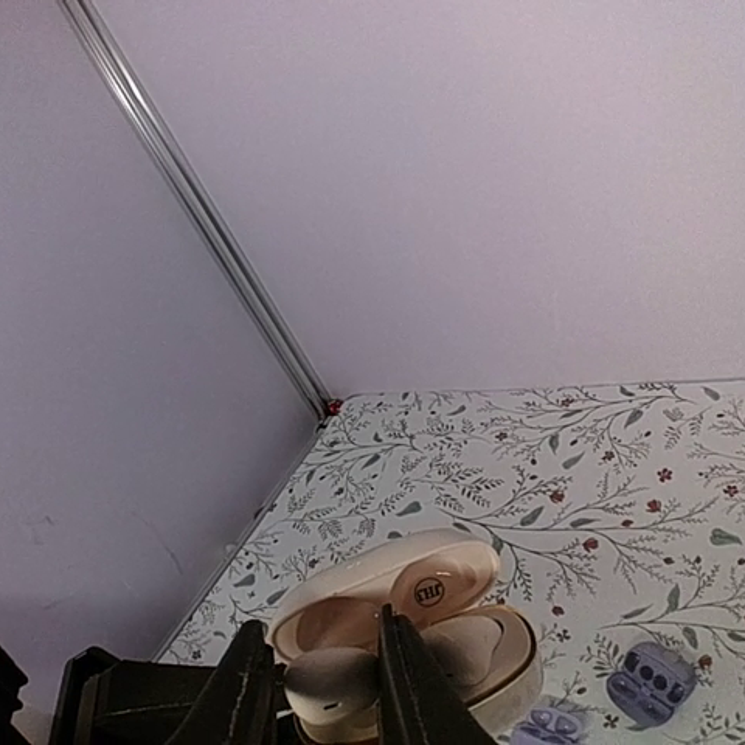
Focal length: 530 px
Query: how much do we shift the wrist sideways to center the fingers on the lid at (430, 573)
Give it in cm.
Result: right 2.2 centimeters
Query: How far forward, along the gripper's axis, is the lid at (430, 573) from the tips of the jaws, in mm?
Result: 13 millimeters
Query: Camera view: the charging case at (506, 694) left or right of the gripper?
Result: right
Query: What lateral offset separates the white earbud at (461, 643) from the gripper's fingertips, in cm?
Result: right 2.8 centimeters
